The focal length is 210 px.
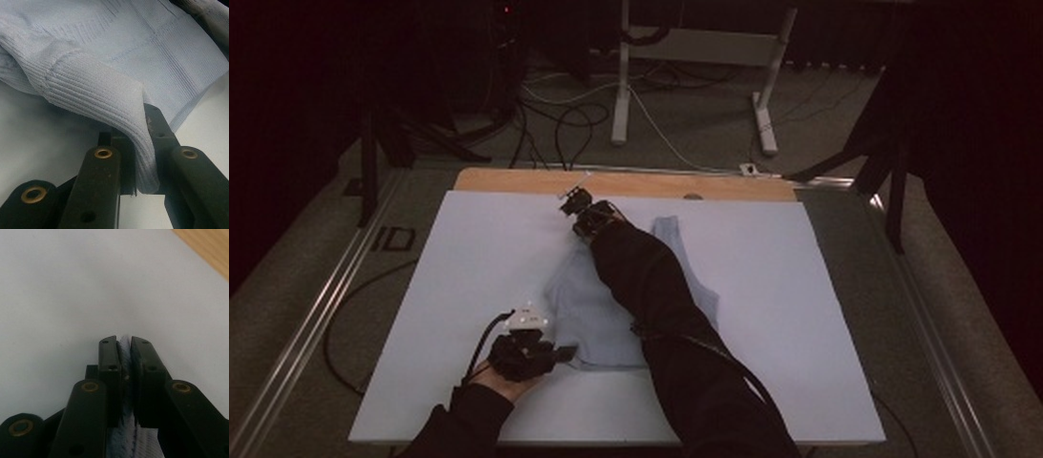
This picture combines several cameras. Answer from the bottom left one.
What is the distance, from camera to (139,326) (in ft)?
0.418

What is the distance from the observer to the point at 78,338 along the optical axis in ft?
0.385

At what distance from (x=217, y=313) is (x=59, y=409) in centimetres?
11.7

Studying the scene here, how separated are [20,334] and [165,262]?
0.107 metres

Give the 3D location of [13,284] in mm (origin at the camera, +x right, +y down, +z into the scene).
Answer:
(-60, -35, 119)

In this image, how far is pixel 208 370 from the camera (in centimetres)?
12.8

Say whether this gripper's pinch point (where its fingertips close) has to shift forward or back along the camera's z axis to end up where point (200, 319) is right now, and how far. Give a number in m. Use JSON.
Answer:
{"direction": "forward", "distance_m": 0.025}

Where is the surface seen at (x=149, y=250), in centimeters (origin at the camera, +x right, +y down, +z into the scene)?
(2.4, -6.5, 14.6)

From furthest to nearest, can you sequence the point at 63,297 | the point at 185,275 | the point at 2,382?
the point at 185,275, the point at 63,297, the point at 2,382

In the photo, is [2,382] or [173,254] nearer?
[2,382]

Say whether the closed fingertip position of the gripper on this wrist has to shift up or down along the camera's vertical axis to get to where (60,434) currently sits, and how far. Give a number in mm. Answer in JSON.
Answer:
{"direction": "down", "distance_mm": 17}

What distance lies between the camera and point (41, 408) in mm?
103

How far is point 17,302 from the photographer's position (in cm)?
11.6

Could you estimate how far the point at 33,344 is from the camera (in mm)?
111

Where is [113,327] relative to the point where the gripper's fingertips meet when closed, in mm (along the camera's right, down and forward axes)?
(-3, -16, 11)

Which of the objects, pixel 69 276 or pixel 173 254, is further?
pixel 173 254

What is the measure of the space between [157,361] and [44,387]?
0.060 meters

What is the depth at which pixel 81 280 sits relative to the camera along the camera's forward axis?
0.128 meters

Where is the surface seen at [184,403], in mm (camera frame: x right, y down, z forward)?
(22, 19, 66)

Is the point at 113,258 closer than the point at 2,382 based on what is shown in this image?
No

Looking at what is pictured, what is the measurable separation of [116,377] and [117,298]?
2.62 inches

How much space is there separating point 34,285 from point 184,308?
0.095 m

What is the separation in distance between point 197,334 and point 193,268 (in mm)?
49

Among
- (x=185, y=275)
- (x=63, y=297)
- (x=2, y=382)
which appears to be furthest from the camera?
(x=185, y=275)

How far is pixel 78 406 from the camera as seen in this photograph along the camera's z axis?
63mm

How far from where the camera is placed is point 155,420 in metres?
0.079

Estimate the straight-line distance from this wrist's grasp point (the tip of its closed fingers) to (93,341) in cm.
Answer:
1.7
